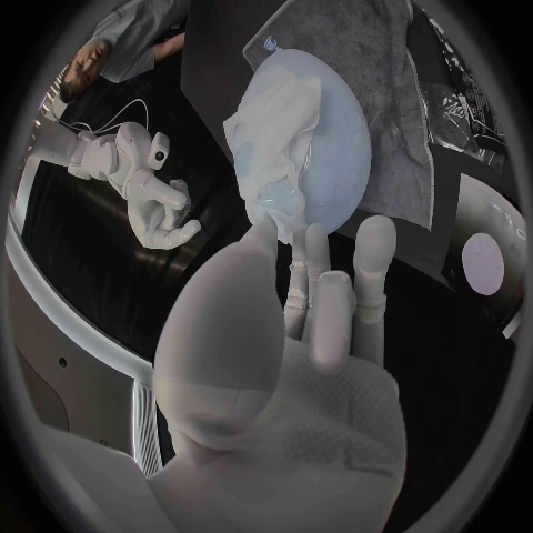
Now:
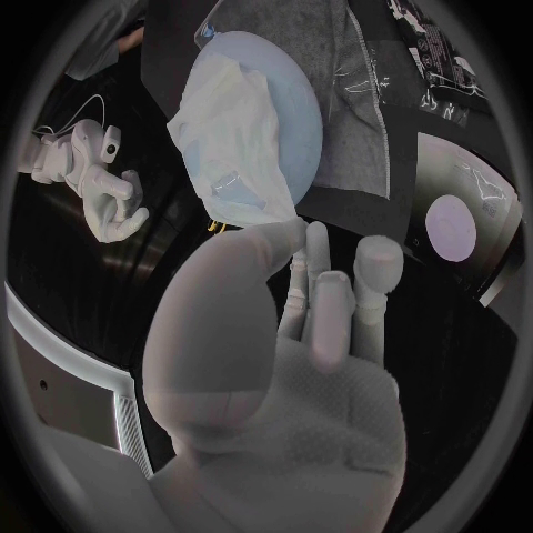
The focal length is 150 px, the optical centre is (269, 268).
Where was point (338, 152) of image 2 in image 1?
[385, 182]
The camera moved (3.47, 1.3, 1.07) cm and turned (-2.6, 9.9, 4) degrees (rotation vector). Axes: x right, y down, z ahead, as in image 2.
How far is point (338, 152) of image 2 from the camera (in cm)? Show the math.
In image 1: (385, 182)
Lens distortion: too large to triangulate
Estimated depth ≈ 18.4 cm
